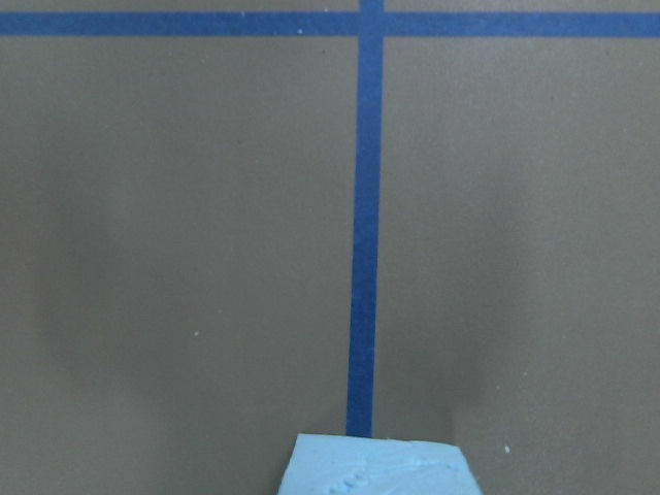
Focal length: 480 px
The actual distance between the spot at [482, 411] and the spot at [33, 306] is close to 0.183 meters.
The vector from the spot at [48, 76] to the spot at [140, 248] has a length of 0.081 meters.
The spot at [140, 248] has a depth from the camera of 0.191 meters.
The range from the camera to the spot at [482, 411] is 0.183 meters.
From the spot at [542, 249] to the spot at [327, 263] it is 0.084 meters.
